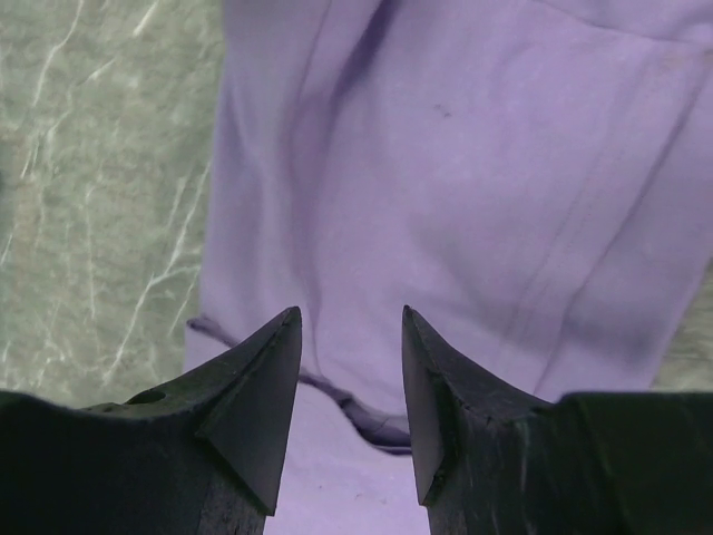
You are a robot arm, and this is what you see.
finger-to-lavender cloth seen at x=488, y=164 gap ... 3.8 inches
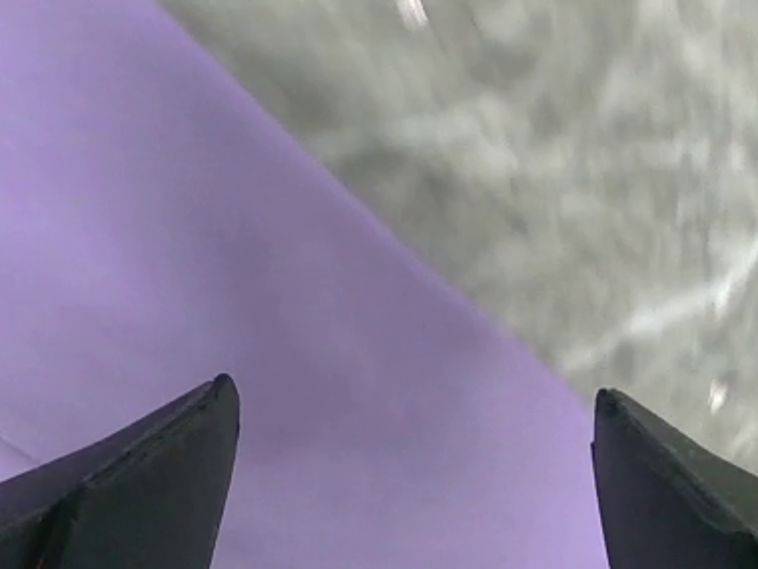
finger-to-purple cloth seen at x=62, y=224 gap ... 3.6 inches
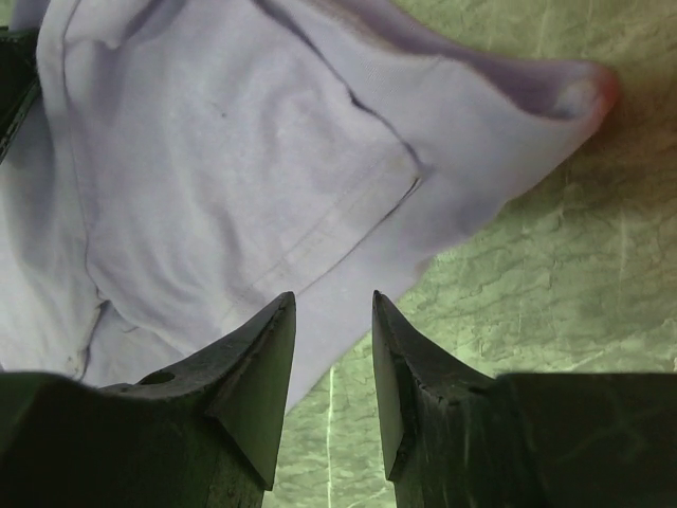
finger-to-cloth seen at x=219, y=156 gap ... 3.8 inches
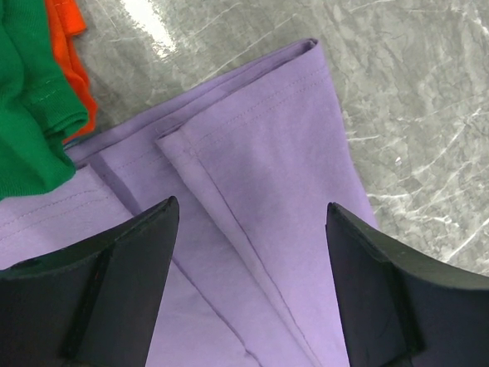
finger-to-lavender cloth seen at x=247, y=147 gap ... 2.5 inches
